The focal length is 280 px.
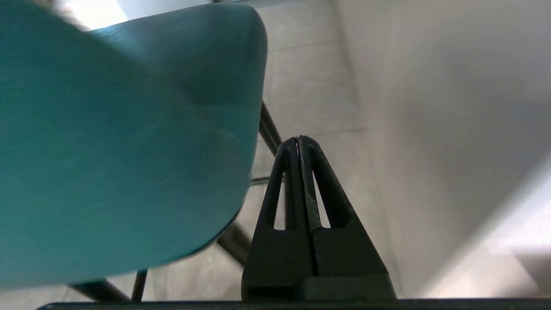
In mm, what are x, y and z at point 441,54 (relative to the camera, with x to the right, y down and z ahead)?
(169, -103, 281)

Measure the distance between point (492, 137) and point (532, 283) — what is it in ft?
1.737

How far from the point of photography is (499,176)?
0.204m

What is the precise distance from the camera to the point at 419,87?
1.161 feet

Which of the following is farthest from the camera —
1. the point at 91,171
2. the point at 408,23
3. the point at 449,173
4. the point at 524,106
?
the point at 408,23

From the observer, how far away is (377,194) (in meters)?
0.826

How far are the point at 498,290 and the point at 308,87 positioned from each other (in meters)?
0.908

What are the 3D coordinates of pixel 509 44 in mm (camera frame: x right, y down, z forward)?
(152, -72, 180)

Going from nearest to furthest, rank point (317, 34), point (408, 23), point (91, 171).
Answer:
point (91, 171)
point (408, 23)
point (317, 34)

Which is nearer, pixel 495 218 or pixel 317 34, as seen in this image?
pixel 495 218

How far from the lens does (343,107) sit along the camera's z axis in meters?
1.074

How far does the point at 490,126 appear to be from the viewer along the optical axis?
209mm

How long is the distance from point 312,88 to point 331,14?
1.967 ft

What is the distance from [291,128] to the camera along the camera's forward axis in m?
1.062

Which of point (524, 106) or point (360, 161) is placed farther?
point (360, 161)

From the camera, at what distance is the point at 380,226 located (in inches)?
30.31

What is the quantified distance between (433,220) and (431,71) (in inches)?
7.31

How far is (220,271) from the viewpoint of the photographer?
2.575 ft

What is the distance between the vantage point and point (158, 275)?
814 millimetres

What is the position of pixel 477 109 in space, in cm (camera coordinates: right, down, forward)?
(16.4, -3.7, 22.4)

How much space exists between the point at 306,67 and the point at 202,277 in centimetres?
95.7

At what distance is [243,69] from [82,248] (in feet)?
0.734

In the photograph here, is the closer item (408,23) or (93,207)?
(93,207)
